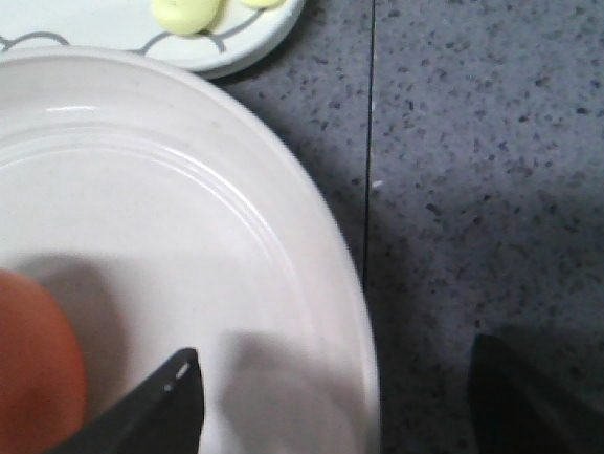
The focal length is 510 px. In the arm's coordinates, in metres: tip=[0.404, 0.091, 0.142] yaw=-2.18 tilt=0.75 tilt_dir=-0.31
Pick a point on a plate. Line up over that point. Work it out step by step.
Plate: at (175, 230)
Going straight down, the gripper lands at: (341, 379)
Offset right in the image ≈ -0.050 m
Offset up in the image ≈ 0.046 m
Image right, in the arm's axes = (cos(yaw), sin(yaw)) = (cos(-2.18), sin(-2.18)) = (-0.572, -0.820)
Image up, in the arm's axes = (-sin(yaw), cos(yaw)) = (0.820, -0.572)
Move = offset right · image right + offset up · image up = -0.050 · (-0.572, -0.820) + 0.046 · (0.820, -0.572) = (0.066, 0.015) m
New position = tip + move = (0.404, 0.091) + (0.066, 0.015) = (0.470, 0.106) m
Length of the move = √(0.066² + 0.015²) = 0.068 m
Lined up already (within 0.02 m)? 0.068 ≥ 0.02, so no
